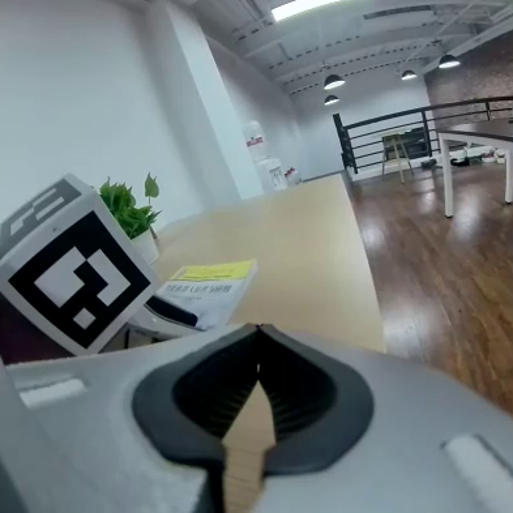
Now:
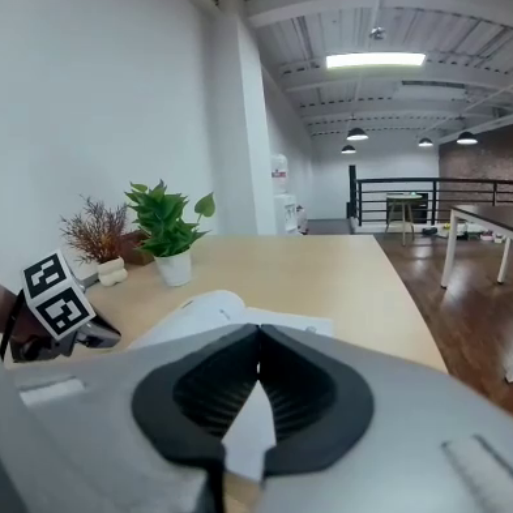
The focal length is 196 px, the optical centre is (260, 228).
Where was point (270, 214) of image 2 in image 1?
[255, 183]
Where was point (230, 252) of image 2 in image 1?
[199, 225]
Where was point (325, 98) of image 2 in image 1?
[291, 53]
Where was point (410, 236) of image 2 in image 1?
[409, 173]
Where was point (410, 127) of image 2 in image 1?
[389, 62]
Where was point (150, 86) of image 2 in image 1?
[96, 96]
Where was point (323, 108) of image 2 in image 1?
[292, 64]
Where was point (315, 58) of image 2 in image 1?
[265, 15]
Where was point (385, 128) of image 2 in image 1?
[364, 69]
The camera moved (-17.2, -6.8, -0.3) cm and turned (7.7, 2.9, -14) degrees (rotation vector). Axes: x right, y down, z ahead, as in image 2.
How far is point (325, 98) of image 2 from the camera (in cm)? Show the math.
Same point in image 1: (291, 53)
Lens distortion: too large to triangulate
Estimated depth ≈ 409.6 cm
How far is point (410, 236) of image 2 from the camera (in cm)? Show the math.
Same point in image 1: (409, 173)
Lens distortion: too large to triangulate
Estimated depth ≈ 282.7 cm
